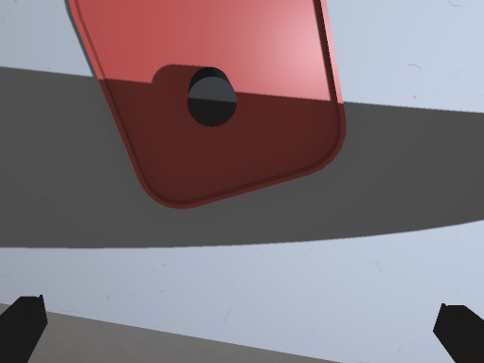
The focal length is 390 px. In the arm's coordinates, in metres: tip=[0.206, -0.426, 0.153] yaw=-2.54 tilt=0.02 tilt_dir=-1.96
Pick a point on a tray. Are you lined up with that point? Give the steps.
Tray: at (231, 34)
Going straight down, the gripper lands at: (211, 113)
Gap right in the image ≈ 0.020 m
Gap up in the image ≈ 0.059 m
Image right, in the arm's axes = (cos(yaw), sin(yaw)) = (cos(-2.54), sin(-2.54)) = (-0.824, -0.566)
Image up, in the arm's axes = (-sin(yaw), cos(yaw)) = (0.566, -0.824)
Move = gap right × image right + gap up × image up = 0.020 × (-0.824, -0.566) + 0.059 × (0.566, -0.824) = (0.017, -0.060) m
Target = tip + move = (0.206, -0.426) + (0.017, -0.060) = (0.223, -0.486) m
Length of the move = √(0.017² + (-0.060)²) = 0.062 m
Lined up (within 0.02 m)? 0.062 ≥ 0.02, so no
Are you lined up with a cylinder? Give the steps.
Cylinder: at (211, 98)
Going straight down, the gripper lands at: (211, 113)
Gap right in the image ≈ 0.000 m
Gap up in the image ≈ 0.013 m
Image right, in the arm's axes = (cos(yaw), sin(yaw)) = (cos(-2.54), sin(-2.54)) = (-0.824, -0.566)
Image up, in the arm's axes = (-sin(yaw), cos(yaw)) = (0.566, -0.824)
Move = gap right × image right + gap up × image up = 0.000 × (-0.824, -0.566) + 0.013 × (0.566, -0.824) = (0.007, -0.011) m
Target = tip + move = (0.206, -0.426) + (0.007, -0.011) = (0.213, -0.437) m
Length of the move = √(0.007² + (-0.011)²) = 0.013 m
Lined up (within 0.02 m)? 0.013 < 0.02, so yes
